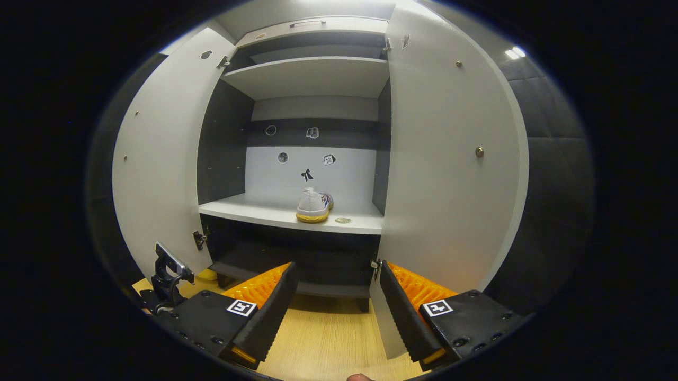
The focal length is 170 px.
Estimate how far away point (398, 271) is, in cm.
12.1
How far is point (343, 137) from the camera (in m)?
0.564
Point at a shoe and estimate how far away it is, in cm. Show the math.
Location: (316, 202)
Edges: (299, 201), (328, 212)
Size in pixels = √((328 − 299)² + (212 − 201)²) = 31 px
Physical size ≈ 6.5 cm
Distance = focal length × physical size / size in pixels = 170 × 6.5 / 31 = 35.6 cm
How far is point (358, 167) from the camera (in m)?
0.583
